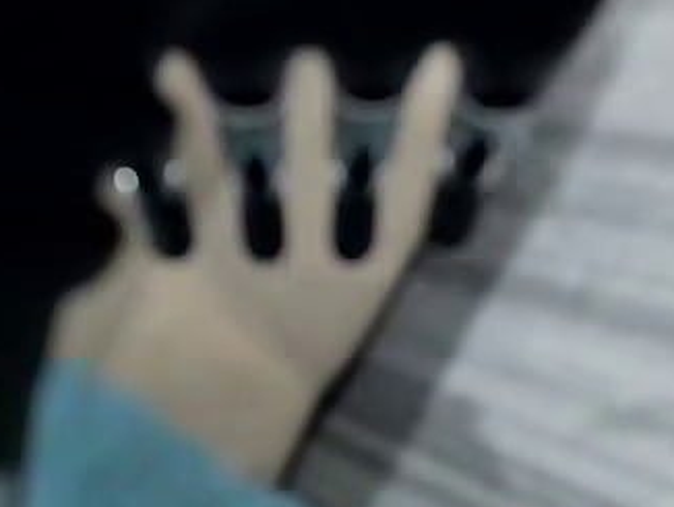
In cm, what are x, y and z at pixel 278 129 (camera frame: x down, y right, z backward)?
(-2.4, -1.2, -13.4)

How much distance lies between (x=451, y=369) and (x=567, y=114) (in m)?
0.248

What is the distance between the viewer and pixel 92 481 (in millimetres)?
141

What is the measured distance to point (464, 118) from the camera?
11.8 centimetres

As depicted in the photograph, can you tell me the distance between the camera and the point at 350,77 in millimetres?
101

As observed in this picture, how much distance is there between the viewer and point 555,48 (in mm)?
87

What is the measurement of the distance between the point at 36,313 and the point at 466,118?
0.080 meters

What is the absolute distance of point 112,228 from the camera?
6.7cm

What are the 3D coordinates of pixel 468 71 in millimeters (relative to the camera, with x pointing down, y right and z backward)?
(-24, 18, -95)

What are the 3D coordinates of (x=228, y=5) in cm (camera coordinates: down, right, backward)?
(-2.3, -1.0, -6.7)

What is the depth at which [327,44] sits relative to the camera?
8.7cm

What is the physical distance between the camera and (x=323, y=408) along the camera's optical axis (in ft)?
1.728

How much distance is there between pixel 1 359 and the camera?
0.063 meters

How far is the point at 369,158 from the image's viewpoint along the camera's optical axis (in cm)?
14.0
